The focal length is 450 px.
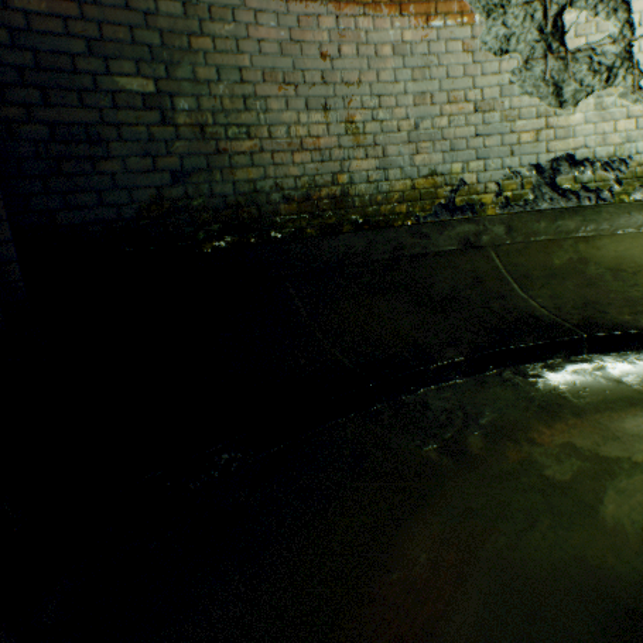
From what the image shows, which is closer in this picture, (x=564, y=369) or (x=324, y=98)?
(x=564, y=369)

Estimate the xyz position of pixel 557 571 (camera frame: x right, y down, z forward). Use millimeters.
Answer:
(590, 618, 1144)

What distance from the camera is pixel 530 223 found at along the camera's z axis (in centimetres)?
360

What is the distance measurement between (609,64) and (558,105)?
437 millimetres

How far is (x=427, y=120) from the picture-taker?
3.49 metres

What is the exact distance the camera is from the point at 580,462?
1.54 meters

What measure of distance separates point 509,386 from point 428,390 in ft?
1.26

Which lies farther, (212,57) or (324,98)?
(324,98)

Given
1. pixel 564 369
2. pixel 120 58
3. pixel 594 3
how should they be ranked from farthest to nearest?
pixel 594 3, pixel 120 58, pixel 564 369

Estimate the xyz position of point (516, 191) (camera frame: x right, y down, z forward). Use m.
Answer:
(1.64, -1.09, 3.65)

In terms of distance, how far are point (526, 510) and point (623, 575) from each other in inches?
11.2

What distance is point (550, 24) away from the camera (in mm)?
3283

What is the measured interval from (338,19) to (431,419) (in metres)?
2.91

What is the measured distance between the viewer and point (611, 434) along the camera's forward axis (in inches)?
66.1

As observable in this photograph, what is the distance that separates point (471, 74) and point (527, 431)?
295 centimetres

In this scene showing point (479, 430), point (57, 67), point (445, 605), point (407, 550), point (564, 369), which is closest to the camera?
point (445, 605)

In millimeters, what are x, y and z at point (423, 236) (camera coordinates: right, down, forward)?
(837, -699, 3607)

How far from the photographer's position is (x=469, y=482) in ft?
4.98

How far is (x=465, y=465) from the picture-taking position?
1.61 m

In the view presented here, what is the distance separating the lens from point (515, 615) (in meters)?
1.05

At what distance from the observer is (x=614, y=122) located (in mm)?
3374

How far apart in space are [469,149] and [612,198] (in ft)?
4.03

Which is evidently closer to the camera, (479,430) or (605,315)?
(479,430)
